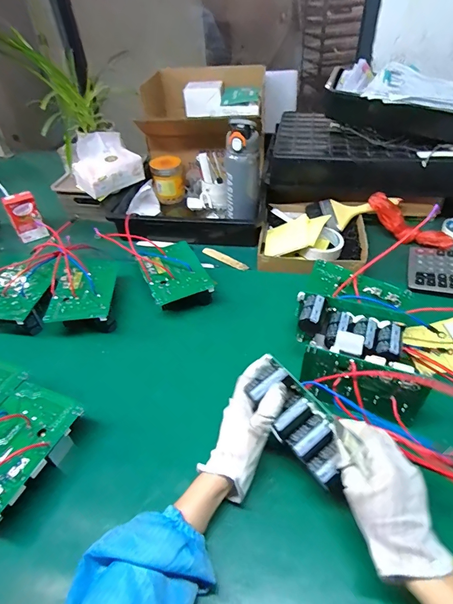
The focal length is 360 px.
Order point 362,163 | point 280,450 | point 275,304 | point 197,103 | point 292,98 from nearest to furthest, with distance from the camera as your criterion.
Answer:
point 280,450 → point 275,304 → point 362,163 → point 197,103 → point 292,98

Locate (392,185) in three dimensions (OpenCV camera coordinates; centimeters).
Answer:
(38.0, -26.7, 82.9)

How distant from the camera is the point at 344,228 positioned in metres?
0.846

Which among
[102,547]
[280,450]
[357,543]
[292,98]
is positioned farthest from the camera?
[292,98]

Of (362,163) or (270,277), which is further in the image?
(362,163)

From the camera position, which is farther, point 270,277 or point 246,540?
point 270,277

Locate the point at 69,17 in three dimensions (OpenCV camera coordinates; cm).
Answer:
(-47.9, -86.6, 110.4)

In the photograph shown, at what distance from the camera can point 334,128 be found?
37.12 inches

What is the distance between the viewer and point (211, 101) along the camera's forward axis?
102.2 cm

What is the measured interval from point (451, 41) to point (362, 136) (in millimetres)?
426

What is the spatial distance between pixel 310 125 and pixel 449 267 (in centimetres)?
53.9

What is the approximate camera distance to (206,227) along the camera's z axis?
0.842 meters

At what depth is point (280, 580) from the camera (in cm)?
39.7

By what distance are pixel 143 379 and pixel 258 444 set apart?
0.796ft

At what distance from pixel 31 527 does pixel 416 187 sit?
3.083 feet

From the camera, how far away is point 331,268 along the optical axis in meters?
0.598

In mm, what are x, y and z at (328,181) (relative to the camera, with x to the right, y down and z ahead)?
(245, -288, 868)

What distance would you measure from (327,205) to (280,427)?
2.014ft

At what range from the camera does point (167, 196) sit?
1.015m

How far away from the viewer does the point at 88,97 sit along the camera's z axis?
905 millimetres

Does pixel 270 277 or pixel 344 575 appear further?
pixel 270 277

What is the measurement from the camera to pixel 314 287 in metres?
0.608

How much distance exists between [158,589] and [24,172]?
4.289ft
